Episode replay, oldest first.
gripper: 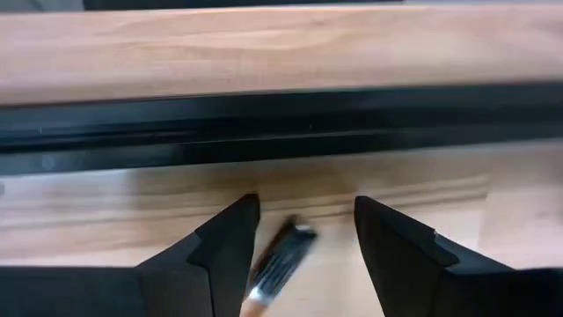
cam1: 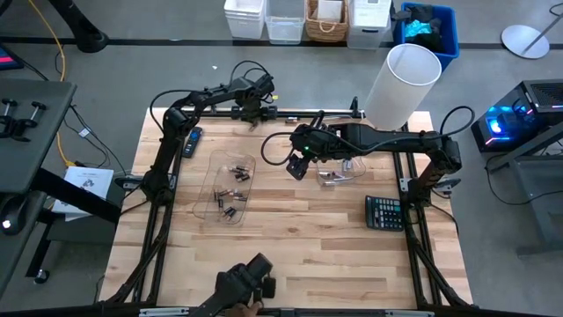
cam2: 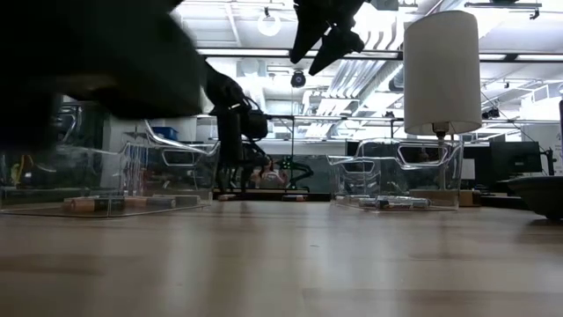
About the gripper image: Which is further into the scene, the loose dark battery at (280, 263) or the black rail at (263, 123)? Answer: The loose dark battery.
